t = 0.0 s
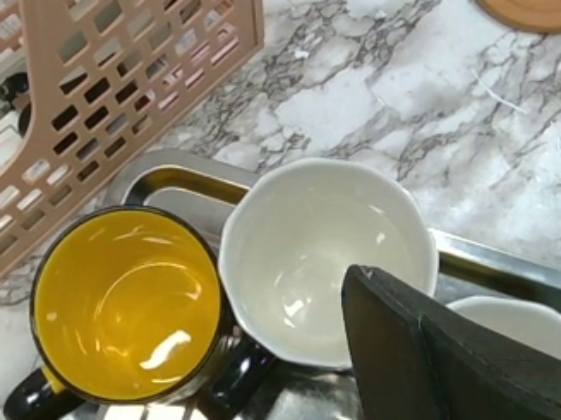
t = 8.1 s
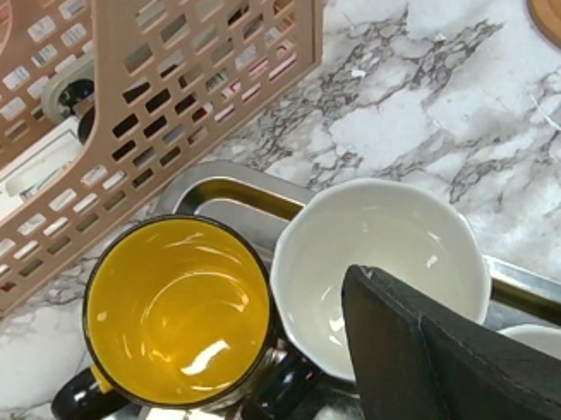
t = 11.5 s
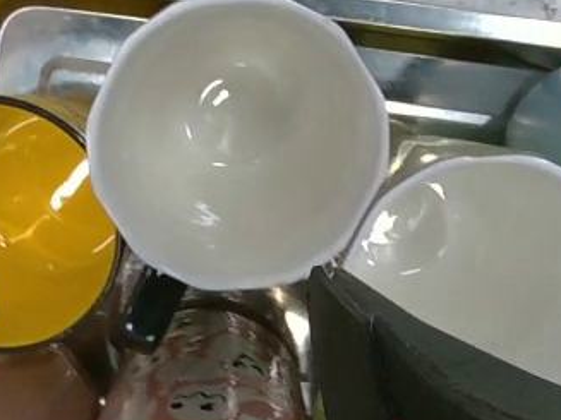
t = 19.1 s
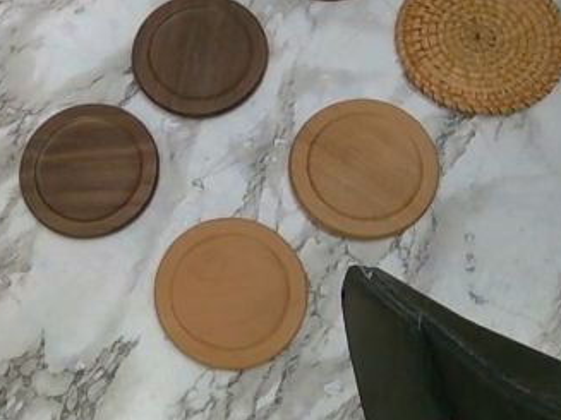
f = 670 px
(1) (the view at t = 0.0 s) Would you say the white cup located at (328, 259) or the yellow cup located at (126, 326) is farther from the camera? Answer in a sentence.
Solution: That would be the yellow cup.
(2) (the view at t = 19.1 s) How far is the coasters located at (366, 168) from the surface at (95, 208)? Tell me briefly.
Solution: Somewhere around 0.169 meters.
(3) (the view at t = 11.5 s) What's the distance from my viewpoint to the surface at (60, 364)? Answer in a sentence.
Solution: I'd say 0.280 meters.
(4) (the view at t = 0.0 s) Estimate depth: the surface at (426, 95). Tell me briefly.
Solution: Somewhere near 0.412 meters.
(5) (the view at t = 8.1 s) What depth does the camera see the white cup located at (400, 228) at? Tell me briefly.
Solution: 0.290 meters.
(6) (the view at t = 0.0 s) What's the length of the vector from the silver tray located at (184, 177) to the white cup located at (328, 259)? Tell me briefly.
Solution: Looks like 0.128 meters.
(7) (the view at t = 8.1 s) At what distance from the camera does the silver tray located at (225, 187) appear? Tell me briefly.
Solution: 0.403 meters or so.
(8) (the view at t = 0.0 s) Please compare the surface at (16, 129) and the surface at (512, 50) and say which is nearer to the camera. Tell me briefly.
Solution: Going with the surface at (16, 129).
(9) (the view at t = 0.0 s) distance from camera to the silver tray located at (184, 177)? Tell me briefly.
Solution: Close to 0.391 meters.
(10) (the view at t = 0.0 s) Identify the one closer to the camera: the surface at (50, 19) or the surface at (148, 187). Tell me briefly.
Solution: Should be the surface at (50, 19).
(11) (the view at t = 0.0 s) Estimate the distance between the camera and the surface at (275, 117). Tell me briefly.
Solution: 0.408 meters, roughly.
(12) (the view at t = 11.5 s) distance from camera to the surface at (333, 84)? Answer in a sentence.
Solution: The depth is 0.192 meters.
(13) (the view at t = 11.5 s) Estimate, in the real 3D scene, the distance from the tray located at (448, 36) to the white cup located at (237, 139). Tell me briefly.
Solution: Best guess: 0.096 meters.
